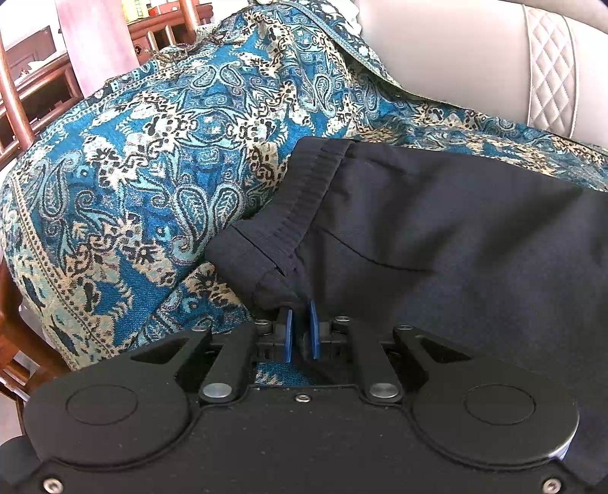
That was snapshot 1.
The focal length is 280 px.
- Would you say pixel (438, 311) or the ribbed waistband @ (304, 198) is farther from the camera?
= ribbed waistband @ (304, 198)
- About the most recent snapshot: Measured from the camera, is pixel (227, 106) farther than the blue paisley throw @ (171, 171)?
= yes
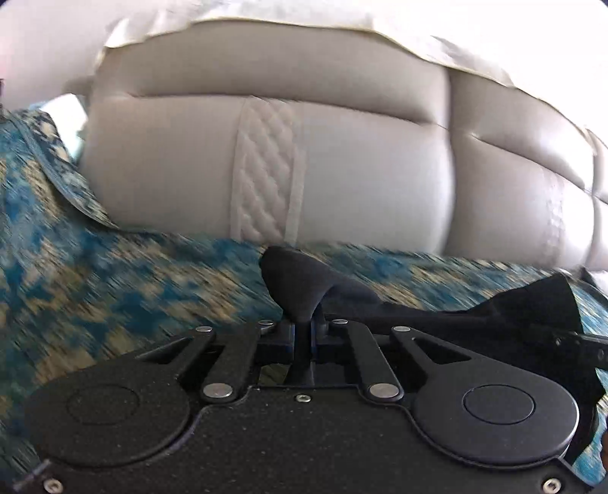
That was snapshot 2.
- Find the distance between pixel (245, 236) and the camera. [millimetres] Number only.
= 412
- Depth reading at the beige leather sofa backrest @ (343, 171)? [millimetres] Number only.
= 408
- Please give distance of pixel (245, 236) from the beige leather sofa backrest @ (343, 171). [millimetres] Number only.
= 172
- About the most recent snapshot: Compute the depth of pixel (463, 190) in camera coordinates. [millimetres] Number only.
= 468
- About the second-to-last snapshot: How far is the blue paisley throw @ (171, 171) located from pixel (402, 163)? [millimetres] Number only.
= 194
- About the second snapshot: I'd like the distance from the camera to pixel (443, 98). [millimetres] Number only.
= 455
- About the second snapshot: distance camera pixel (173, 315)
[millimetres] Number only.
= 263
